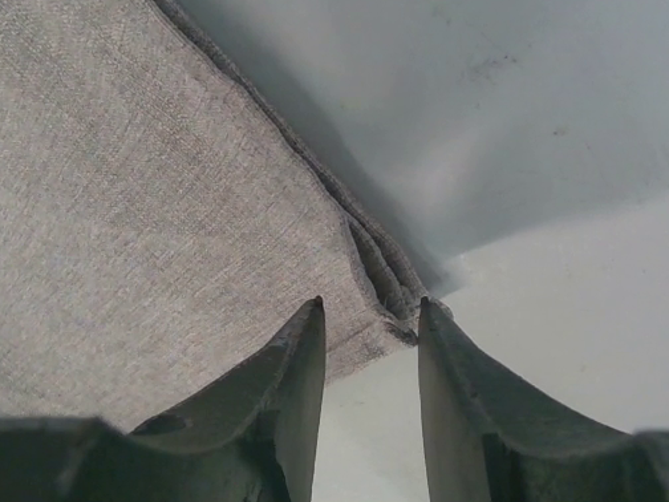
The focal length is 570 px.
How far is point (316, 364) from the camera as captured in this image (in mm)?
119

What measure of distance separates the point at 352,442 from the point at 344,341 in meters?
0.065

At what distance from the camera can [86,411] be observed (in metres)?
0.299

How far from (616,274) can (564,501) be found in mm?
111

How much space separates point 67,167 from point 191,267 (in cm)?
5.1

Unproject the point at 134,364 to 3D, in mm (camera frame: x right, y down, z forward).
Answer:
(-85, 49, 253)

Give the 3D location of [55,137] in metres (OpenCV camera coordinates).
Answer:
(-0.088, -0.036, 0.187)

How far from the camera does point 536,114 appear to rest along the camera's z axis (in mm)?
123

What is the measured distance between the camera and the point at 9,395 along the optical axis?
32.3 cm

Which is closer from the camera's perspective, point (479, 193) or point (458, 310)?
point (479, 193)

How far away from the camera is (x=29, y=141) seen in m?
0.193

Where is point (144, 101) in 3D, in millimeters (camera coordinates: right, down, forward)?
(-53, -42, 164)

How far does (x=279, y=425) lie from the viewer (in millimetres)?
76

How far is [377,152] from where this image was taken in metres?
0.145

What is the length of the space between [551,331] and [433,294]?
0.115ft

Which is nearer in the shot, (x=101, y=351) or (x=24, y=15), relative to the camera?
(x=24, y=15)

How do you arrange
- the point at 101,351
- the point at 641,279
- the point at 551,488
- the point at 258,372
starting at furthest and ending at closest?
1. the point at 101,351
2. the point at 641,279
3. the point at 258,372
4. the point at 551,488

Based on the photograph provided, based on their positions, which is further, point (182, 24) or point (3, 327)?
point (3, 327)

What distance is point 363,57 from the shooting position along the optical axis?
0.431 ft

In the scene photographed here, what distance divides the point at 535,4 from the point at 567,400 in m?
0.119

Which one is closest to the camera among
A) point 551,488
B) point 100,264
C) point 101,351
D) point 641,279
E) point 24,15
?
point 551,488

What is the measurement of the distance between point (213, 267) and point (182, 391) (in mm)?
82

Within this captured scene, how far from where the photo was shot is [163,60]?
15.2 centimetres
